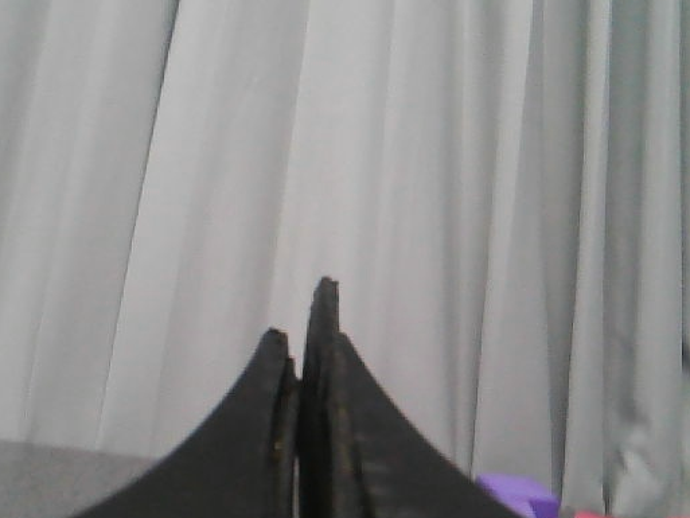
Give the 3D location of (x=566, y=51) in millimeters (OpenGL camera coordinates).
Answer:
(274, 257, -827)

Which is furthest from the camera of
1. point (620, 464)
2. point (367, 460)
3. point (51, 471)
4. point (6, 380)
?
point (620, 464)

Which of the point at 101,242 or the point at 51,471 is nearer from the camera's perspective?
the point at 51,471

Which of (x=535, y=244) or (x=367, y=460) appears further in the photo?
(x=535, y=244)

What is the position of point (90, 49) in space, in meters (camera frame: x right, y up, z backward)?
(-0.312, 0.258, -0.789)

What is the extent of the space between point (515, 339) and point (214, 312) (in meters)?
0.357

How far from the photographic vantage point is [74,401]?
0.776m

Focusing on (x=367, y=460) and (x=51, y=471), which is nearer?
(x=367, y=460)

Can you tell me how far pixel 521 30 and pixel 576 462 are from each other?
0.513 meters

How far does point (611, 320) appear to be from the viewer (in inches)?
32.75

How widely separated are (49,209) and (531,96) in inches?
23.32

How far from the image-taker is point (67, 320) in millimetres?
775

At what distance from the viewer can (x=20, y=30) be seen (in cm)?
78.8

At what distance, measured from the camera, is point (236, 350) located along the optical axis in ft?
2.591

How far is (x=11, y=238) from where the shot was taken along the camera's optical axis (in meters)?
0.786

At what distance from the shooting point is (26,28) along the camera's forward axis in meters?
0.792

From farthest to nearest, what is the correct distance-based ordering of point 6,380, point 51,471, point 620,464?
point 620,464, point 6,380, point 51,471

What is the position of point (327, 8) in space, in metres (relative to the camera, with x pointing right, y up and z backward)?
(-0.021, 0.307, -0.798)

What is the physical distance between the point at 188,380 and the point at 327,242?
0.232m

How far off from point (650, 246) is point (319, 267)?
0.396 m

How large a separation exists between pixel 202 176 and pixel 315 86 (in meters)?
0.177

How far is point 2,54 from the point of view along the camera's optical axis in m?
0.778

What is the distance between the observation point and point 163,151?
2.567ft
